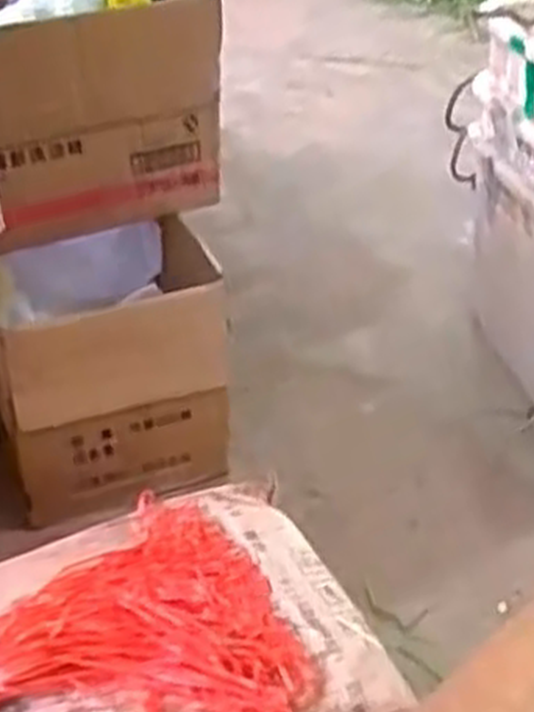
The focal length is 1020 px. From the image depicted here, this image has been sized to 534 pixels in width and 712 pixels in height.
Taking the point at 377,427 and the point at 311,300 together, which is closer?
the point at 377,427

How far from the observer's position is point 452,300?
2006 mm

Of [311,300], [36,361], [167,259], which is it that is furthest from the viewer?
[311,300]

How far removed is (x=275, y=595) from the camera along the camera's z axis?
103.3 cm

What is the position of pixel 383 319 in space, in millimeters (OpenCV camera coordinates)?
(228, -70, 2031)

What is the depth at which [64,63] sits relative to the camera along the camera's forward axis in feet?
4.453

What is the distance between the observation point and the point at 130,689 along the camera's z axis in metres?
0.949

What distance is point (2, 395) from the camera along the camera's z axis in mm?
1293

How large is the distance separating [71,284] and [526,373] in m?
0.774

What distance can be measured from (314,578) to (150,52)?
0.742 meters

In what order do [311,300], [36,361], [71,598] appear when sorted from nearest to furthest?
[71,598] → [36,361] → [311,300]

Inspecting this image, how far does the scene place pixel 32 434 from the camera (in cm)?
136.9

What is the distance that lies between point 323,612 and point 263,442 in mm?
667

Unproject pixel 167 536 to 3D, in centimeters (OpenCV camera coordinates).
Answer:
(-10.6, 19.3, 108.2)

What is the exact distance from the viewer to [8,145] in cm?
139.8

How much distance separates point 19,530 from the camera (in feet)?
4.798

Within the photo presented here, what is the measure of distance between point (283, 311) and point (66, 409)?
791mm

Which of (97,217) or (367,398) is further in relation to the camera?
(367,398)

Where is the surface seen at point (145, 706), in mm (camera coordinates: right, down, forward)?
(-114, 330, 939)

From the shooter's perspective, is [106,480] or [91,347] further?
[106,480]

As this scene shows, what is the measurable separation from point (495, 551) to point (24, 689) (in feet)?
3.045

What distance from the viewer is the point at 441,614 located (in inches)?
51.33

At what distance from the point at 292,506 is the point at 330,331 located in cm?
58.1
